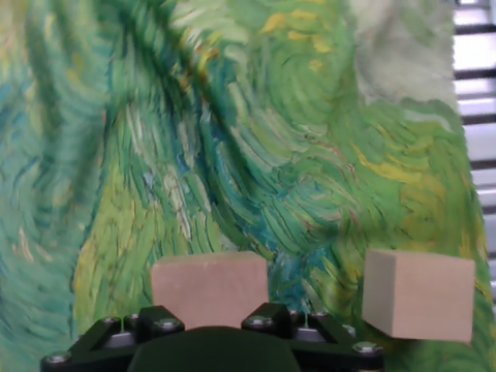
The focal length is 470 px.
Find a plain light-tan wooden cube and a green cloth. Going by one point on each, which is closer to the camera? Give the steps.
Plain light-tan wooden cube: at (419, 290), depth ≈ 33.6 cm
Green cloth: at (150, 128), depth ≈ 38.4 cm
Depths: 33.6 < 38.4
Closer: plain light-tan wooden cube
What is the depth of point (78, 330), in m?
0.368
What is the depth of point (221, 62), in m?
0.391
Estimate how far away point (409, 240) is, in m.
0.391
